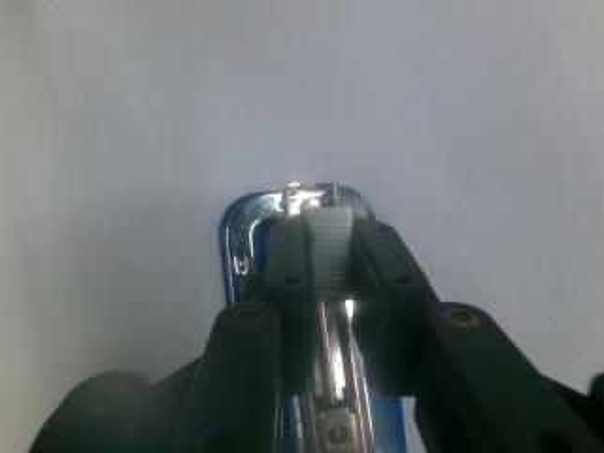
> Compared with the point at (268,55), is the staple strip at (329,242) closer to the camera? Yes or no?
yes
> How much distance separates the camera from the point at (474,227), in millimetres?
167 millimetres
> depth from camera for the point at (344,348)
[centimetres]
10.0 centimetres
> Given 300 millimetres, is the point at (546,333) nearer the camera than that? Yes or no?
yes
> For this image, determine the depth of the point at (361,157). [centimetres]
16.7 centimetres
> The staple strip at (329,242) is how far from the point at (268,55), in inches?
4.2 inches
